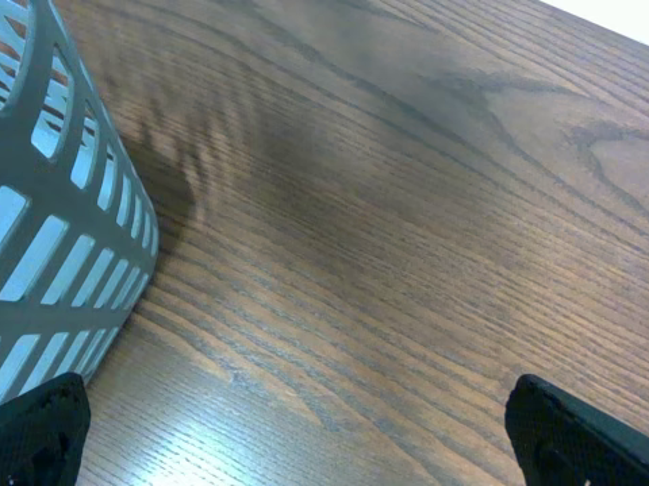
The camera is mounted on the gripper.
What is the depth value of the spot at (157, 353) (metres)? Tell me briefly.
0.27 meters or so.
What's the distance from my viewpoint to the spot at (342, 416) (metres)? Tell me briefly.
About 0.27 meters from the camera.
How far back from the lens is the spot at (199, 245) (metres)? Tell me briefly.
Estimated at 0.28 meters.
Which one's nearer, the spot at (541, 70) or the spot at (522, 452)? Answer in a sentence.
It looks like the spot at (522, 452) is nearer.
Guess how far the spot at (265, 425) is from the lens. (in metres) Tell me briefly.
Approximately 0.26 meters.
What depth does the camera see the spot at (239, 370) at (metres)? Tell me briefly.
Looks like 0.27 meters.
So how far is the spot at (342, 416) from the spot at (199, 245) (metres)? Tell me briefly.
Best guess: 0.14 meters.
